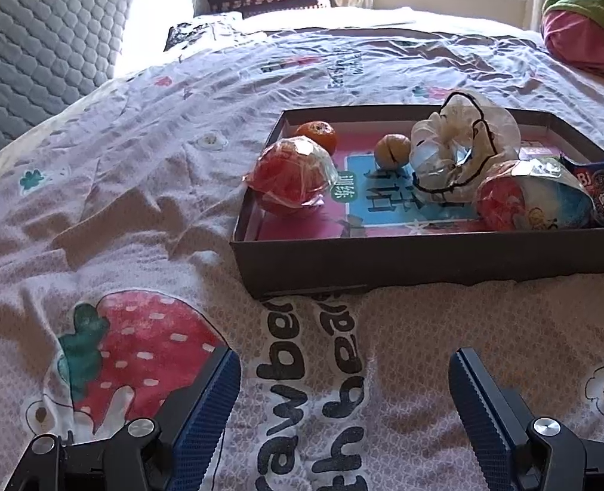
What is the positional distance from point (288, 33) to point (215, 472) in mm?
971

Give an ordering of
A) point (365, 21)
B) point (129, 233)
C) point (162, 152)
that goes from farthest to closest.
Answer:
point (365, 21) → point (162, 152) → point (129, 233)

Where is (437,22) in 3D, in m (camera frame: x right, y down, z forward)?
(0.443, -0.779, 1.045)

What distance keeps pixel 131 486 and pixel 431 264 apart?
170 mm

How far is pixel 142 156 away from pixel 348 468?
34.1cm

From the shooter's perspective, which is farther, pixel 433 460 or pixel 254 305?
pixel 254 305

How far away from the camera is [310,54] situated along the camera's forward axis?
65.2cm

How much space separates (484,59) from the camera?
620 mm

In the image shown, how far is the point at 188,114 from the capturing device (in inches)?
17.19

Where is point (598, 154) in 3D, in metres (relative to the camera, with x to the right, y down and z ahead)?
(0.274, -0.090, 0.255)

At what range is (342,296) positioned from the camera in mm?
192

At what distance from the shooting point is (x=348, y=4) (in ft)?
7.140

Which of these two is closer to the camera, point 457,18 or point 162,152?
point 162,152

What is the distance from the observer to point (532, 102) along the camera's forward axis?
1.467 feet

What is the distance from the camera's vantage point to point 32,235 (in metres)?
0.273

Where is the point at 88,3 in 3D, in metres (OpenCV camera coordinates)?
(-0.599, -0.641, 0.707)

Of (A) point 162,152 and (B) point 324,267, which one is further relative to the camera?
(A) point 162,152

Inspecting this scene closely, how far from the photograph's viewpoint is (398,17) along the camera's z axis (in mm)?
1218

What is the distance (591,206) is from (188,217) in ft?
0.921

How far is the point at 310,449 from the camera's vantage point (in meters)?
0.136

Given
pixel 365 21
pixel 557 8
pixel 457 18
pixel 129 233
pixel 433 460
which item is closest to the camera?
pixel 433 460

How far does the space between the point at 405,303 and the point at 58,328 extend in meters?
0.207

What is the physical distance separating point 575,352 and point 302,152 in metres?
0.195
